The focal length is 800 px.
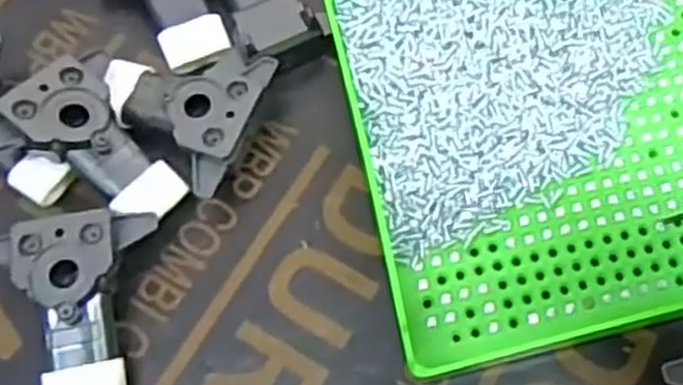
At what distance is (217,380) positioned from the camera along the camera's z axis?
292mm

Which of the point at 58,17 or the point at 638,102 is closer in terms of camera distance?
the point at 638,102

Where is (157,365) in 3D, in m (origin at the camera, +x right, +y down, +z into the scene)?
(-0.063, 0.060, 0.298)

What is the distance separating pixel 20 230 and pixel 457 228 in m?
0.15

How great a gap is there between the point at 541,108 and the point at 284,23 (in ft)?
0.35

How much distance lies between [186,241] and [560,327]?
0.463 feet

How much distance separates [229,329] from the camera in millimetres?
299

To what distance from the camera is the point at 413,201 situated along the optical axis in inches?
11.36

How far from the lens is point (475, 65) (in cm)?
29.5

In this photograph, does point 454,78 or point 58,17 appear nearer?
point 454,78

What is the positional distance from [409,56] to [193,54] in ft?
0.30

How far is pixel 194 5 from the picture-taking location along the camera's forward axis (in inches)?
13.05

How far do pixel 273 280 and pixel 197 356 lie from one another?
3.6cm

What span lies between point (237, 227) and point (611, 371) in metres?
0.15

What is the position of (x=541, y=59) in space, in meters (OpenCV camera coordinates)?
(0.077, -0.051, 0.299)

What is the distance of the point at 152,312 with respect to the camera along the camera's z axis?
30.4 cm

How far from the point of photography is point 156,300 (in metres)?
0.30

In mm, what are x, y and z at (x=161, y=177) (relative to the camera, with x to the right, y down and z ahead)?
(-64, -6, 306)

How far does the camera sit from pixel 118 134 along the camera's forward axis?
0.31 metres

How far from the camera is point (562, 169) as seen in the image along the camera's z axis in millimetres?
294
